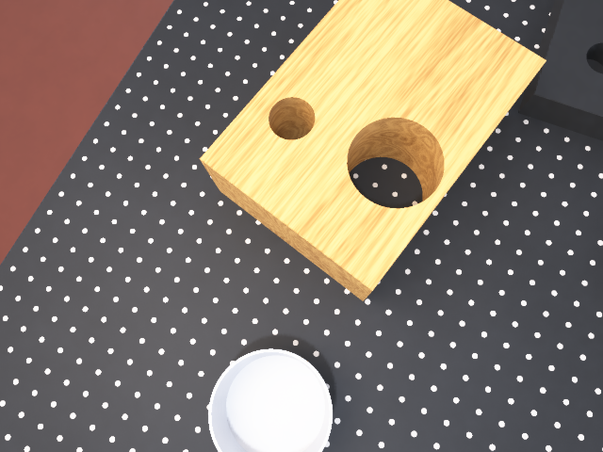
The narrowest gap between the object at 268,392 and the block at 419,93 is 47 mm.
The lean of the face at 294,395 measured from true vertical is 90 deg.
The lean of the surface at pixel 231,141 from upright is 90 deg.
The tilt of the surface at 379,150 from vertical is 0 deg.
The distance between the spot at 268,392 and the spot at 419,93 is 188 mm.
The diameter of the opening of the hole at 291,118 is 25 mm.
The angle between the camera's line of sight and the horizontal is 76 deg.
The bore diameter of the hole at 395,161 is 51 mm.
